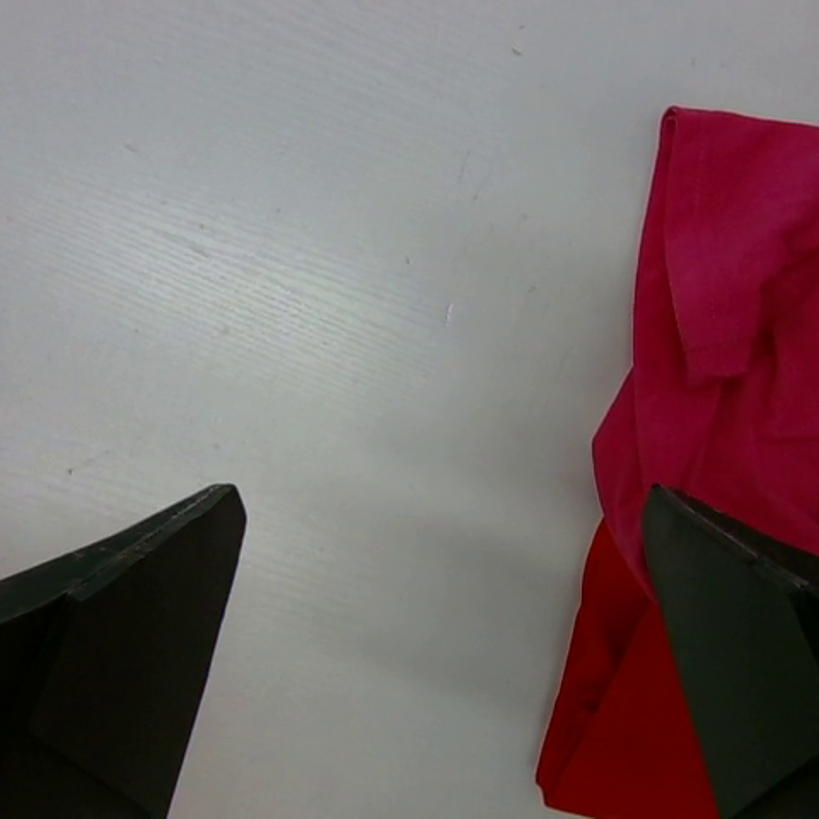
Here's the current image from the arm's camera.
Input: Poking the red shirt located at [632, 734] so it moves toward the image's vertical centre line: right or left side?
Output: Right.
Input: If a curtain were drawn across the photo starting from the right edge, would the red shirt located at [632, 734] be hidden before the centre is?
Output: Yes.
